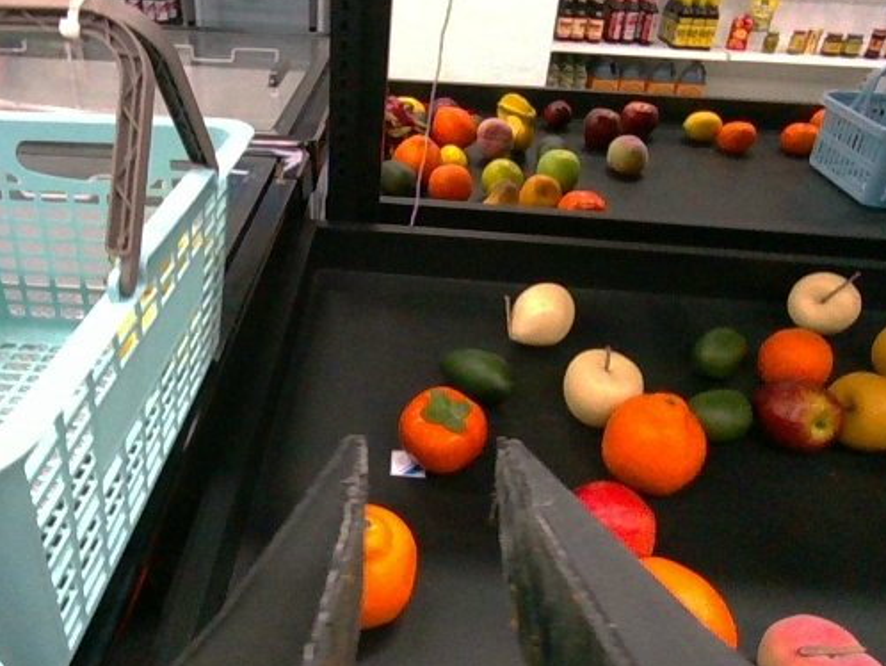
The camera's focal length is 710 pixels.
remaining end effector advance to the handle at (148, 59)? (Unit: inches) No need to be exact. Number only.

10

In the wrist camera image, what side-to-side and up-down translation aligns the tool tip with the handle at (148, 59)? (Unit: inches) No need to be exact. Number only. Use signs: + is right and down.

(-4, +0)

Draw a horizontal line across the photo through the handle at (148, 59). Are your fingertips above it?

no

